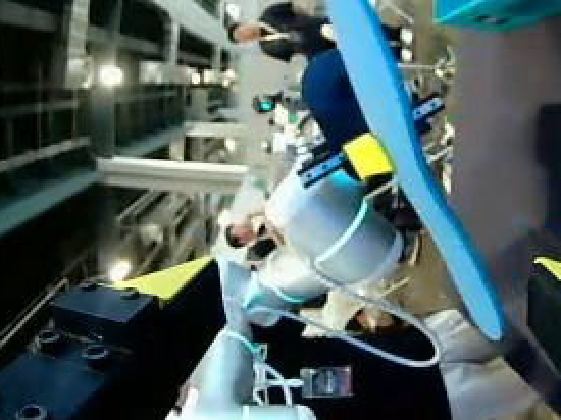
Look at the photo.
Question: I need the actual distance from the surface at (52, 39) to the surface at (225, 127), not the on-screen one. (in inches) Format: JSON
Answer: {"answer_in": 134.6}

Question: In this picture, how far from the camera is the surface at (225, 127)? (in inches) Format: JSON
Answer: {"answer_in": 297.8}

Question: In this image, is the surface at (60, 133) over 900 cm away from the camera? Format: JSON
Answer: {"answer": false}

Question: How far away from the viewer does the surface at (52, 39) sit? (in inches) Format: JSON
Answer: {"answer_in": 212.4}

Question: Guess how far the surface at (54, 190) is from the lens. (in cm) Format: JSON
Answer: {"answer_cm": 567.5}

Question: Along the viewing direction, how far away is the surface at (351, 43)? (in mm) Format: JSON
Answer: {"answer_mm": 217}

